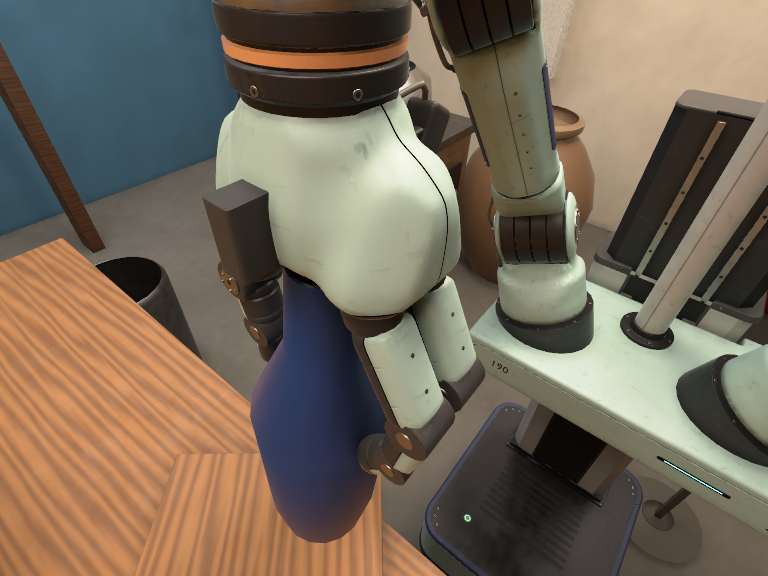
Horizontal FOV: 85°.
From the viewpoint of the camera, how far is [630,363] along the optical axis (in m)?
0.717

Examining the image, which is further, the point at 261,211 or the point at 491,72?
the point at 491,72

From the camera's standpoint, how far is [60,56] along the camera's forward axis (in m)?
2.427

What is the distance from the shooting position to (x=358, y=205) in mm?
132

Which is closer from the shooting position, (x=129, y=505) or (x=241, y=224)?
(x=241, y=224)

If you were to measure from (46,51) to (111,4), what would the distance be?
47.4cm

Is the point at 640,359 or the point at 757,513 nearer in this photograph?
the point at 757,513

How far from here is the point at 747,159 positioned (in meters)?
0.541

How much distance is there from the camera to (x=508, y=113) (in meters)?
0.463

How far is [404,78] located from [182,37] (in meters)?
3.505

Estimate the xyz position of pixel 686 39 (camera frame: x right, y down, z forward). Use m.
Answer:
(1.493, -1.227, 2.070)

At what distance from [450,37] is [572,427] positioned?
1.067 m

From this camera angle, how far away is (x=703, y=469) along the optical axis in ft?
1.953

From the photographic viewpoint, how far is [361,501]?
315 mm

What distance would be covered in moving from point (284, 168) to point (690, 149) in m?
0.765

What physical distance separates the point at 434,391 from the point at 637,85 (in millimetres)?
2764

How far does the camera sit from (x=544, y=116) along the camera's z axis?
0.487 metres

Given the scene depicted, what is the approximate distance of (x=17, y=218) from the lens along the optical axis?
8.533 feet

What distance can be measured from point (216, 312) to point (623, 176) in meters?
2.490

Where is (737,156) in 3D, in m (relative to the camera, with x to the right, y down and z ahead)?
(0.467, -0.174, 0.553)

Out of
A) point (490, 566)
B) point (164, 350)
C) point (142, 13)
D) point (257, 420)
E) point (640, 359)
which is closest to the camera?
point (257, 420)

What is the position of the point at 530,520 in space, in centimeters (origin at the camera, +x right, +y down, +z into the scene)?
(41.4, 65.7, 118.6)

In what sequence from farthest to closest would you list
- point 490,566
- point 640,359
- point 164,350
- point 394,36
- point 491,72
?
point 490,566 → point 164,350 → point 640,359 → point 491,72 → point 394,36
